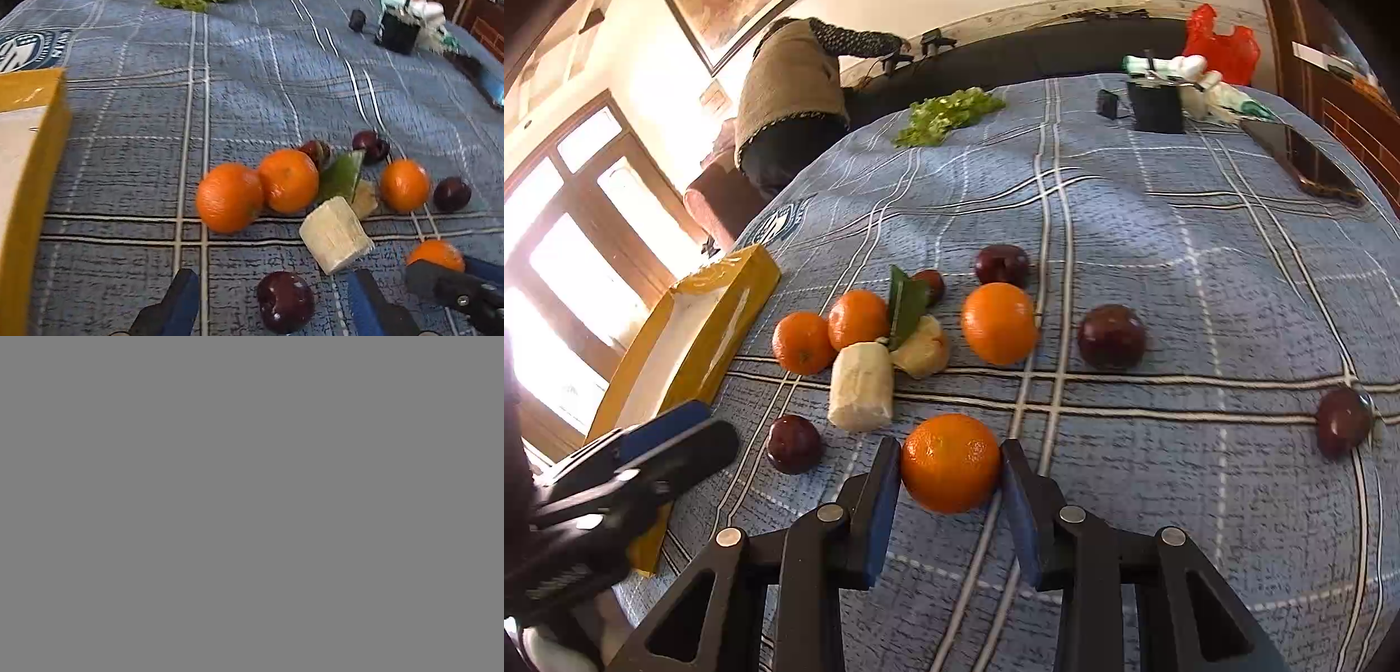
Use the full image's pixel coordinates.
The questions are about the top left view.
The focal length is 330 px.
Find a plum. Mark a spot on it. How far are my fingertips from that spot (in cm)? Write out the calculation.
Where the fingertips would meet: pixel (273, 275), depth ≈ 13.1 cm
Plum: pixel (285, 301), depth ≈ 13.9 cm
Forward = object depth - fingertip depth = 13.9 - 13.1 = 0.8 cm
Right of the fingertips ≈ 0.5 cm
Down from the fingertips ≈ 1.5 cm
Straight-line distance = √(forward² + right² + down²) = √(0.8² + 0.5² + 1.5²) = 1.8 cm
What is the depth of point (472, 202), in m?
0.236
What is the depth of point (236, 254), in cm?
17.6
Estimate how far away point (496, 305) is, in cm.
10.5
